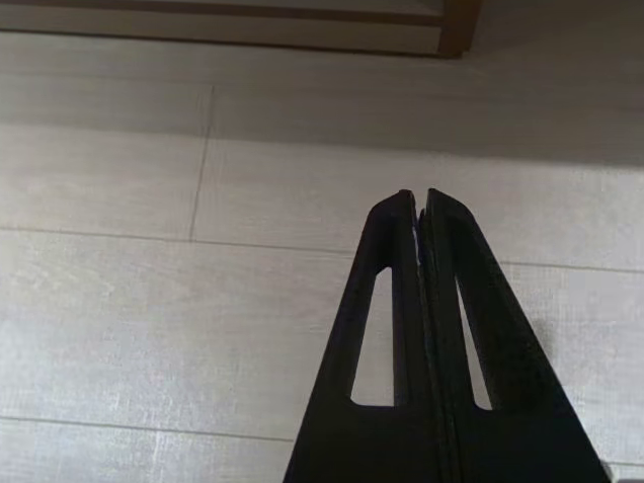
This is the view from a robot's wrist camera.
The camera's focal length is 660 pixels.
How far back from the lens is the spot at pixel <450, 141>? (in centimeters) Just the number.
74.8
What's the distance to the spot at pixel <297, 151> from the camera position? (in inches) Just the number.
29.8
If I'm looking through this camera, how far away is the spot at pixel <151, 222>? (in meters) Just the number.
0.740
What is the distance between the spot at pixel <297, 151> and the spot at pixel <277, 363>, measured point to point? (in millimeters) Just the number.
239
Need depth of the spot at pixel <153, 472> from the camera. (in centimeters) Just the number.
65.5
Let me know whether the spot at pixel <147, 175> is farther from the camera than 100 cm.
No.
